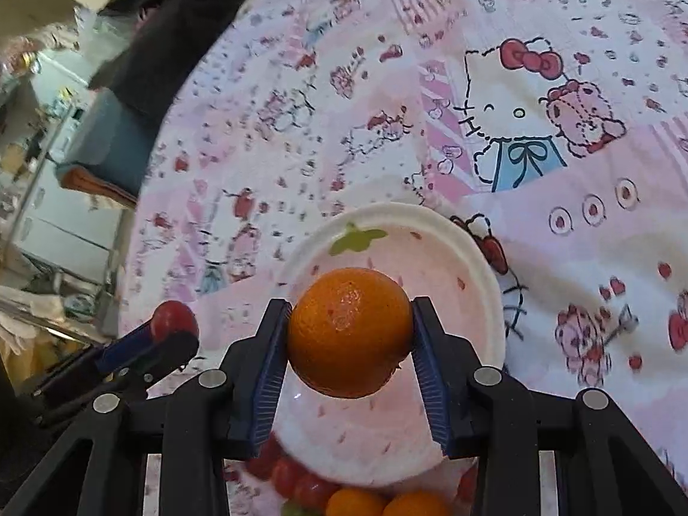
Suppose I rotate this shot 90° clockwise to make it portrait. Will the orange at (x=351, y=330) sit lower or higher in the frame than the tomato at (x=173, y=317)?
Lower
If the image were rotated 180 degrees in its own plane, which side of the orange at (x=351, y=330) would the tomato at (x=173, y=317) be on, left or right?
Right
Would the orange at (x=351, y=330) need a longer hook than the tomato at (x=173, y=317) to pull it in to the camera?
No
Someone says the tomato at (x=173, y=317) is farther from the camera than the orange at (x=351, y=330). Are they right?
Yes
